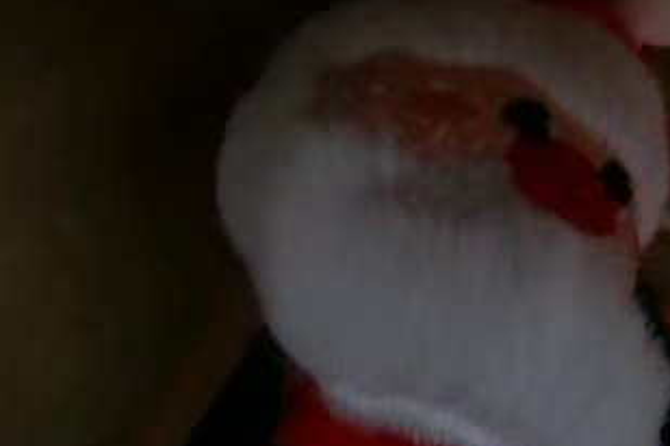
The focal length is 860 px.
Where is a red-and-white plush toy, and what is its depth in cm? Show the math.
Location: (445, 182)
Edge pixels: (264, 301), (649, 329)
Apparent size = sqrt((649 - 264)^2 + (329 - 301)^2) = 386 px
Physical size ≈ 3.1 cm
Distance = focal length * physical size / apparent size = 860 * 3.1 / 386 = 6.9 cm
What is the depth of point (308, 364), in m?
0.067
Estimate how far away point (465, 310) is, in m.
0.062
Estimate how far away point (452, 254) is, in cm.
6.3
